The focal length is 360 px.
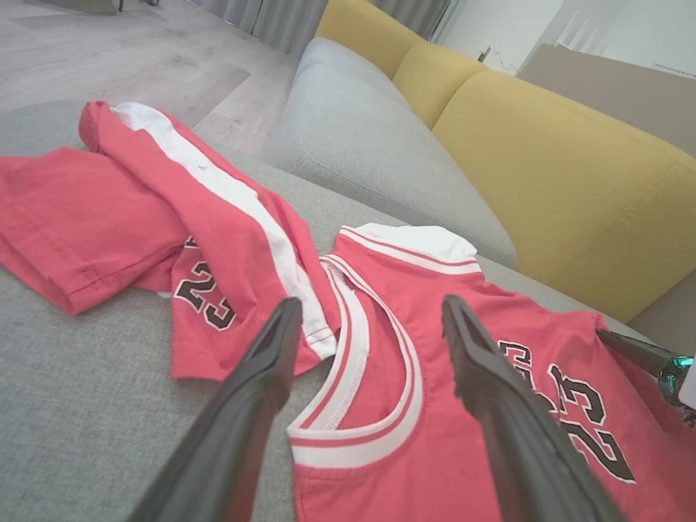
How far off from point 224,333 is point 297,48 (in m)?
3.356

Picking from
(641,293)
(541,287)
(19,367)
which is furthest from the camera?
(641,293)

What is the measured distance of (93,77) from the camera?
113.8cm

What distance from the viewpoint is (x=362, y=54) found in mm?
2295

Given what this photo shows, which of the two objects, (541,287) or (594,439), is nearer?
(594,439)

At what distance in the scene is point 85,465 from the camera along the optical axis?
143 mm

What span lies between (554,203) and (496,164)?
0.292 metres

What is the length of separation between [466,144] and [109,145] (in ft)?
3.817

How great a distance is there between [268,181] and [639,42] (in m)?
1.797

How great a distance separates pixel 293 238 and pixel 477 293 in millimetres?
206

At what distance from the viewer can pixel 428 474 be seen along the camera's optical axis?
20.1 cm

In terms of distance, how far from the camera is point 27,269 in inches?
7.25

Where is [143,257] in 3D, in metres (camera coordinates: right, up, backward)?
(-0.112, 0.002, -0.197)

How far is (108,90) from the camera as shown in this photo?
1.129 m

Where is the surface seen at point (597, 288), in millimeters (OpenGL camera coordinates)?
(539, -61, -732)

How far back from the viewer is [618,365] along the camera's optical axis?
1.210 feet

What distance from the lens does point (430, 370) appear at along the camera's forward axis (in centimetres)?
25.5

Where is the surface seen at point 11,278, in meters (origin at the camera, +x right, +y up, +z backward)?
(-0.171, -0.009, -0.182)

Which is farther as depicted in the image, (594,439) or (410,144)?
(410,144)

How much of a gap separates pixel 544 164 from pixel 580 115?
149 mm

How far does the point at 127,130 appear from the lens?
272mm

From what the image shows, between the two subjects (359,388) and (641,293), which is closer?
(359,388)

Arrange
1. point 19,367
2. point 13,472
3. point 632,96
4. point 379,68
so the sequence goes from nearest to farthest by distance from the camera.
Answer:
point 13,472
point 19,367
point 632,96
point 379,68
